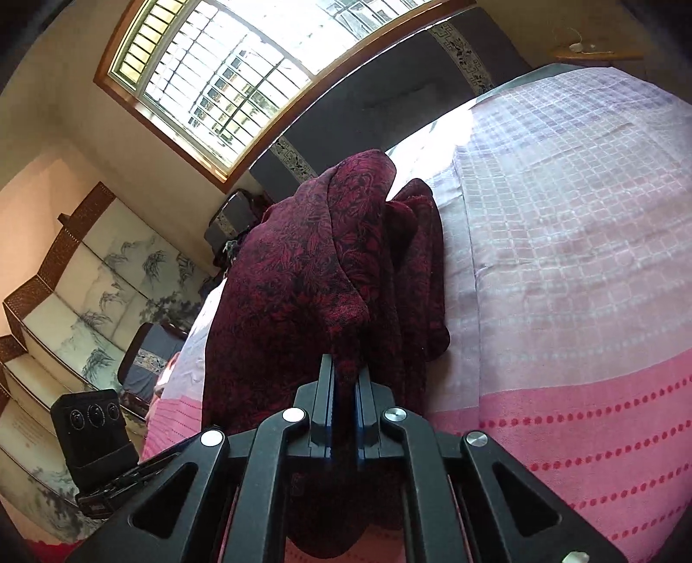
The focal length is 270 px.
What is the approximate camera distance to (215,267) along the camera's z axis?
82.83 inches

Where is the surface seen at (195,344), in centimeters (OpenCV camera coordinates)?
(-42.5, 14.2, 66.7)

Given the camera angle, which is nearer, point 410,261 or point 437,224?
point 410,261

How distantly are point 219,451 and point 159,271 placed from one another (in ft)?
7.664

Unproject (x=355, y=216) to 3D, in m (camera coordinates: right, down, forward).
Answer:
(0.006, -0.046, 0.155)

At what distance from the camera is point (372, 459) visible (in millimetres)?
67

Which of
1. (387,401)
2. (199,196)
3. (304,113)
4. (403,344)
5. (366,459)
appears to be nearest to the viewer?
(366,459)

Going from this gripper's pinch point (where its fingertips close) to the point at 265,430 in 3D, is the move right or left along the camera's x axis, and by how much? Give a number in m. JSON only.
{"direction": "left", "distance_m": 0.025}

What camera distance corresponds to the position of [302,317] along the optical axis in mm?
155

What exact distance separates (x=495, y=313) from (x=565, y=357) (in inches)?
2.00

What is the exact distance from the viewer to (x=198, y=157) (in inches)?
59.79

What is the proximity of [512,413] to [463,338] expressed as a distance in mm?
61

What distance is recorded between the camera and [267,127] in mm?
1356

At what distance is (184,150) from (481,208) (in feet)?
6.552

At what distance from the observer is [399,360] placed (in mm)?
129

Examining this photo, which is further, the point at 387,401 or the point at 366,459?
the point at 387,401

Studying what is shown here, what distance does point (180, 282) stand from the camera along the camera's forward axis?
1954 mm

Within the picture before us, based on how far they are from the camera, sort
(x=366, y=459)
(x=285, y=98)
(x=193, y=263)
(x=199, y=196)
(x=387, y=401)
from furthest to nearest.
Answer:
(x=193, y=263), (x=199, y=196), (x=285, y=98), (x=387, y=401), (x=366, y=459)

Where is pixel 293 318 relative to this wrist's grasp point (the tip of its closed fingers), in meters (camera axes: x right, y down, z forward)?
(-0.033, -0.022, 0.031)

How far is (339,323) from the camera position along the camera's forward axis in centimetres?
12.5

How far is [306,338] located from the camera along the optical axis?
0.156 metres

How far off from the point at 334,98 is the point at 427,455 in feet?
4.439

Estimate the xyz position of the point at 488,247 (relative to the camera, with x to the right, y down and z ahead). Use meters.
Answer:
(0.102, -0.034, 0.168)

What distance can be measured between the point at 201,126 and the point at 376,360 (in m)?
2.179

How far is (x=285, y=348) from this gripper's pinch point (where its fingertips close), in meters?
0.055

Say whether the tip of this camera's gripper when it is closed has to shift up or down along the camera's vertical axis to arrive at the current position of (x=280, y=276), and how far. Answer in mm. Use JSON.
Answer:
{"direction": "up", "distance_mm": 49}

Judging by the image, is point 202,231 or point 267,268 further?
point 202,231
